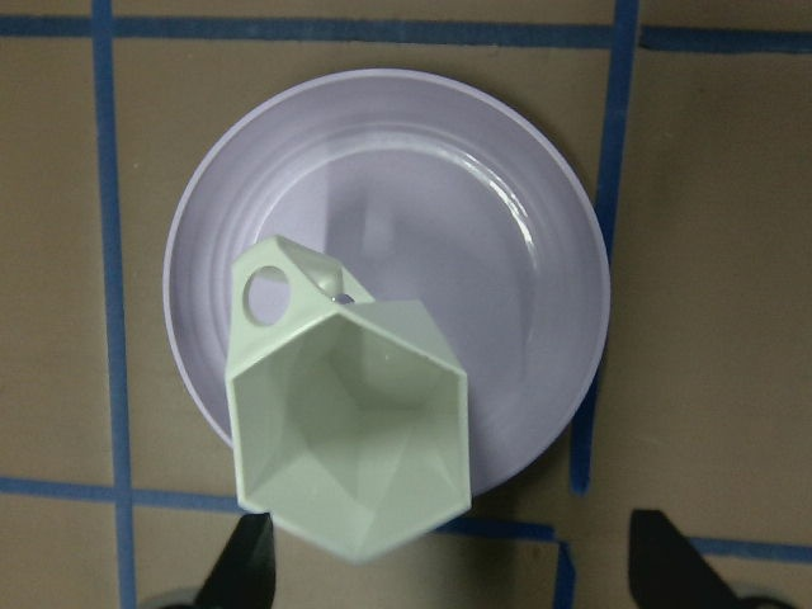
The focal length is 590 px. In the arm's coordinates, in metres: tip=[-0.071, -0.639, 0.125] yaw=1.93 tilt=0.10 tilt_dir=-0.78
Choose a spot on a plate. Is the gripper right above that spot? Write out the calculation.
Plate: at (508, 242)
Going straight down, the gripper lands at: (459, 383)
Error right in the picture: about 0.023 m
Error up in the picture: about 0.069 m
Picture right, in the arm's axes = (cos(yaw), sin(yaw)) = (cos(1.93), sin(1.93)) = (-0.352, 0.936)
Picture up, in the arm's axes = (-sin(yaw), cos(yaw)) = (-0.936, -0.352)
Move = error right * picture right + error up * picture up = 0.023 * (-0.352, 0.936) + 0.069 * (-0.936, -0.352) = (-0.073, -0.003) m
Goal = tip + move = (-0.071, -0.639) + (-0.073, -0.003) = (-0.144, -0.642) m
Length of the move = sqrt((-0.073)^2 + (-0.003)^2) = 0.073 m
Lined up (within 0.02 m)? 0.073 >= 0.02, so no
